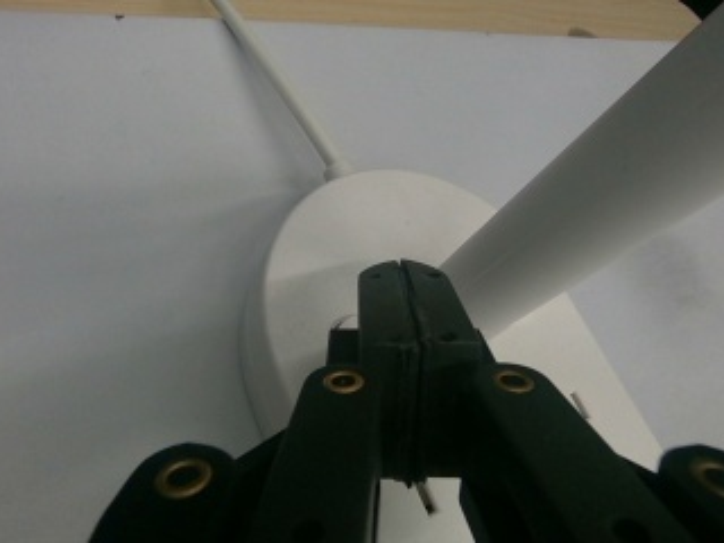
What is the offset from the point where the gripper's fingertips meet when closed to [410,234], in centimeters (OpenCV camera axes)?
(0.6, -1.8, 2.8)

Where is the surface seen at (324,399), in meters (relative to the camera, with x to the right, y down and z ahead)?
(-0.005, 0.017, 0.066)

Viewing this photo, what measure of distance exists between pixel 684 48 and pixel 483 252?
1.62 inches

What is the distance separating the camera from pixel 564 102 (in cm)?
27.5

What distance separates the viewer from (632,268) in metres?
0.230

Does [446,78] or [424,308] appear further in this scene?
[446,78]

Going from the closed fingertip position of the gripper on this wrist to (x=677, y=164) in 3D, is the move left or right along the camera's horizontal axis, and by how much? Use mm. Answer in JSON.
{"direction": "right", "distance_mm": 38}

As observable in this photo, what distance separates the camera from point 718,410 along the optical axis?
20.7 centimetres

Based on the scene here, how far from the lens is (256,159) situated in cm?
17.1

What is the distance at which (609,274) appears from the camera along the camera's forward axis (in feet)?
0.726

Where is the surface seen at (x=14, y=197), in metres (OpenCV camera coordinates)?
(-0.095, -0.020, 0.132)

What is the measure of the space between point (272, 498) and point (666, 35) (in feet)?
1.719

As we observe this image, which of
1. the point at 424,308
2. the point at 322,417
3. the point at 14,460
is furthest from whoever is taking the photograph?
the point at 14,460

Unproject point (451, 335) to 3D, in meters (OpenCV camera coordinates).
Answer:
(0.014, 0.010, 0.076)

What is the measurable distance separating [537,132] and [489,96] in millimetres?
30

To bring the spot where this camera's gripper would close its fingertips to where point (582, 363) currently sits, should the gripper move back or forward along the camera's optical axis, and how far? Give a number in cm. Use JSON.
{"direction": "forward", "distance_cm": 3.1}

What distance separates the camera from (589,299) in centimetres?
20.8

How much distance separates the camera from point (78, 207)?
0.138m

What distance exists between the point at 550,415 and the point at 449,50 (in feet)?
0.764

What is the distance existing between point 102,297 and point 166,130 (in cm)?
6.3

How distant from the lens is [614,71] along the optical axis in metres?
0.318

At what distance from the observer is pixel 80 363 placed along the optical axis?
0.120 metres

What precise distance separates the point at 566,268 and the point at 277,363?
0.063m

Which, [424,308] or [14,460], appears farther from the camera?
[14,460]

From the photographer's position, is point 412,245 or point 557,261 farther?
point 412,245

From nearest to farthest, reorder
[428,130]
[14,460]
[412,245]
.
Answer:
[14,460]
[412,245]
[428,130]

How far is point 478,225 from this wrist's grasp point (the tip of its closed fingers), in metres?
0.054
